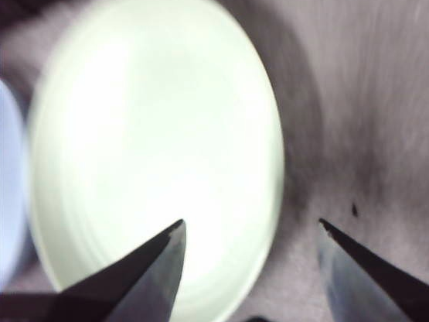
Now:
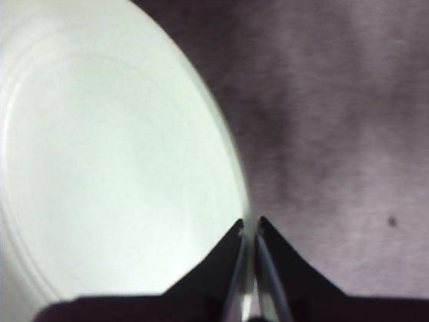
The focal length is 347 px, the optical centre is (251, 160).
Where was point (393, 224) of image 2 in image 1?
[355, 214]
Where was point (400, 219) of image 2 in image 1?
[361, 209]
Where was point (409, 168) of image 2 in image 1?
[368, 152]
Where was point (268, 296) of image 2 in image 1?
on the gripper
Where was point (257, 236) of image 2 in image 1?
on the gripper
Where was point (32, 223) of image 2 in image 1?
out of view
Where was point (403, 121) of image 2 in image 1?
[362, 104]
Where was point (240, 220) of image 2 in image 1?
on the gripper
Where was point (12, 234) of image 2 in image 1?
out of view
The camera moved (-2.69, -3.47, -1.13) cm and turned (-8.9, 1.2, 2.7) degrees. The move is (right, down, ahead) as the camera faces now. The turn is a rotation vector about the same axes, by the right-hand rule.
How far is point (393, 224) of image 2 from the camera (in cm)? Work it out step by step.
Same point in image 1: (355, 214)
Lens distortion: small
With the camera's turn undone = (355, 214) rotated by (8.9, -1.2, -2.7) degrees = (347, 155)
Disparity in y = 155 - 224 = -69 px
Pixels from centre = 155 - 160 = -5 px
Depth = (focal length * move down - pixels from centre * move ahead) / disparity = (347 * (-3.47) - (-5) * (-1.13)) / (-69) = (-1204.09 - 5.65) / (-69) = -1209.74 / (-69) = 17.5 cm
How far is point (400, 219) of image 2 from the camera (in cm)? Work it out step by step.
Same point in image 1: (361, 209)
Lens distortion: small
With the camera's turn undone = (361, 209) rotated by (8.9, -1.2, -2.7) degrees = (353, 150)
Disparity in y = 150 - 219 = -69 px
Pixels from centre = 150 - 160 = -10 px
Depth = (focal length * move down - pixels from centre * move ahead) / disparity = (347 * (-3.47) - (-10) * (-1.13)) / (-69) = (-1204.09 - 11.3) / (-69) = -1215.39 / (-69) = 17.6 cm
